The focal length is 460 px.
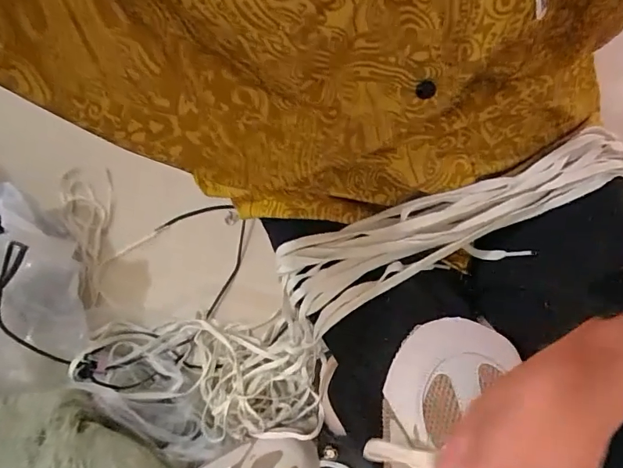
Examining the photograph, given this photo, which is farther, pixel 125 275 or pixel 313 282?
pixel 125 275

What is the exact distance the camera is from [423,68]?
0.264 metres

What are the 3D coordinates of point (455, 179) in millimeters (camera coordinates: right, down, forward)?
(106, -39, 329)

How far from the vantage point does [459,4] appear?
9.32 inches

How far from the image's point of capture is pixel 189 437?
65.0 cm

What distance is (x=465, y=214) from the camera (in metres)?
0.344

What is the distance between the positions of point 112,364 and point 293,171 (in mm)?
499

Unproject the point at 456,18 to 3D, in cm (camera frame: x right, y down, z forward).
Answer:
(7.7, -11.1, 24.3)

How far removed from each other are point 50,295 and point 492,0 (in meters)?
0.671

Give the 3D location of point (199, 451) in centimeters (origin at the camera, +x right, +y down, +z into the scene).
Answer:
(-15.7, 31.1, 64.8)

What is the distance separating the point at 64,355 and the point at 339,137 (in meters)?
0.561

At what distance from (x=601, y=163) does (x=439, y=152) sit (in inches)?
5.20

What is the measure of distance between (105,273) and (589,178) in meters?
0.712

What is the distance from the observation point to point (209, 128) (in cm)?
27.5

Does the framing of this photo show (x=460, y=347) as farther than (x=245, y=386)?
No

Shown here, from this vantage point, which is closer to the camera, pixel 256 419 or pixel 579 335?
pixel 579 335

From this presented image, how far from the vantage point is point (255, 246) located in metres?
0.767

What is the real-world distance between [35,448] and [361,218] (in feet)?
1.741

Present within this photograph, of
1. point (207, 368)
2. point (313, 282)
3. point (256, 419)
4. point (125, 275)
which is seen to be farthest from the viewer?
point (125, 275)

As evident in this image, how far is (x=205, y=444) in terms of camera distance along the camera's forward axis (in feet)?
2.146

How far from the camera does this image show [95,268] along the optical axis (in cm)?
78.7

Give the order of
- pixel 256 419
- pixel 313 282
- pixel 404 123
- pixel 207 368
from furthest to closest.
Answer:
pixel 207 368
pixel 256 419
pixel 313 282
pixel 404 123

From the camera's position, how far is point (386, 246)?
34.0 centimetres
